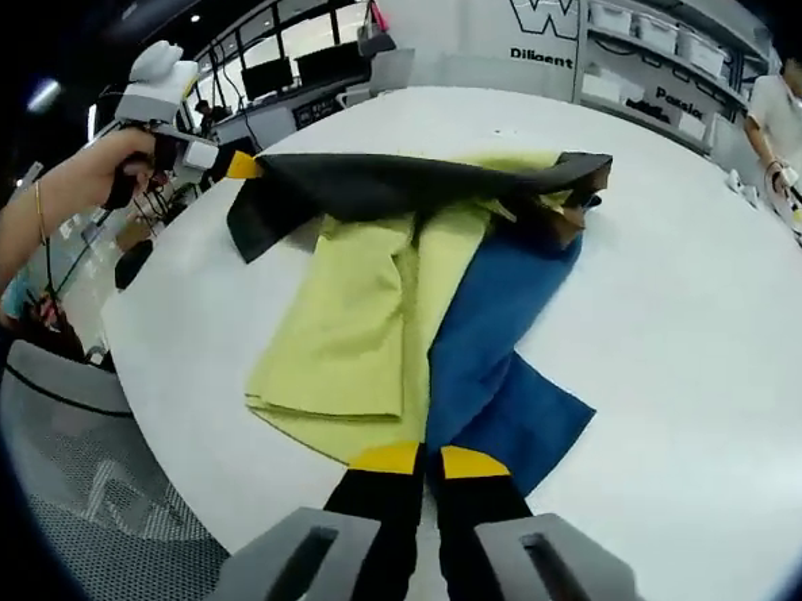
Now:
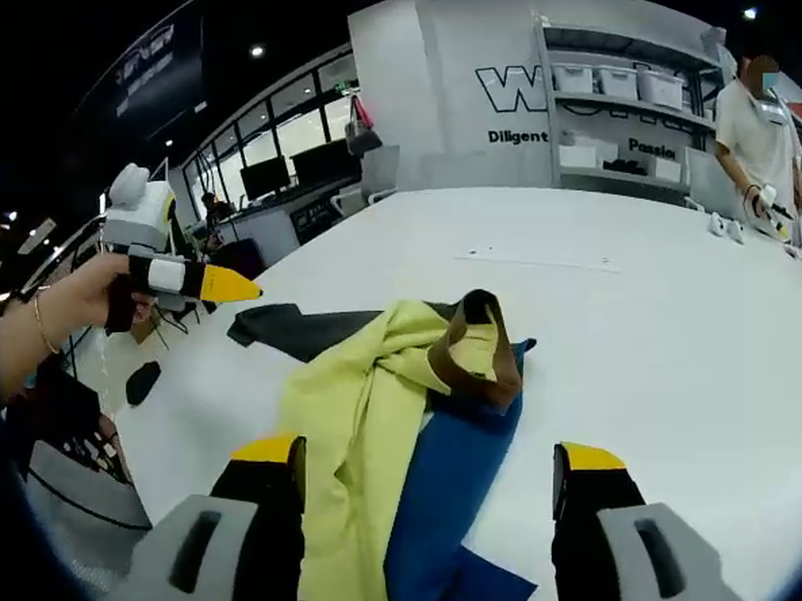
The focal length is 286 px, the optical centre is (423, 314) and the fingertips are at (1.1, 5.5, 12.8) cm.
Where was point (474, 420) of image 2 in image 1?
[531, 250]
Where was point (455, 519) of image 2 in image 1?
[510, 321]
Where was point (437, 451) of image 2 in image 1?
[492, 268]
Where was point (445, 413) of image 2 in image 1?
[500, 242]
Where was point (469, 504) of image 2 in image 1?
[524, 314]
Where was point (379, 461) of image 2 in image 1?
[440, 252]
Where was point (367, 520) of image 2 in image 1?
[417, 310]
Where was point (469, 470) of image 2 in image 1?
[522, 285]
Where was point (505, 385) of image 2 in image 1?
[571, 221]
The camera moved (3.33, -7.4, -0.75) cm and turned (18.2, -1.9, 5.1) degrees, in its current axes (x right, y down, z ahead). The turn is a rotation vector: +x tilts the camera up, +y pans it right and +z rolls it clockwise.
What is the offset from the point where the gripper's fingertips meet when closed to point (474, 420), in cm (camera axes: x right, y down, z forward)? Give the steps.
Same point in image 1: (531, 250)
Lens distortion: too large to triangulate
Depth by eye ≈ 20.7 cm
Right of the camera ≈ 3.9 cm
Down from the camera ≈ 8.2 cm
From the fingertips = (right, down, depth) - fingertips = (3.9, 8.2, 20.7) - (1.1, 5.5, 12.8) = (2.8, 2.7, 7.9) cm
Would closing now pinch that exact spot? no
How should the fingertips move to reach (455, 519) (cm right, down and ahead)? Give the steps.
Same point in image 1: (510, 321)
Lens distortion: too large to triangulate
Depth by eye ≈ 14.8 cm
Right of the camera ≈ 2.0 cm
Down from the camera ≈ 13.2 cm
From the fingertips = (right, down, depth) - fingertips = (2.0, 13.2, 14.8) - (1.1, 5.5, 12.8) = (0.9, 7.7, 2.0) cm
Would closing now pinch that exact spot? no
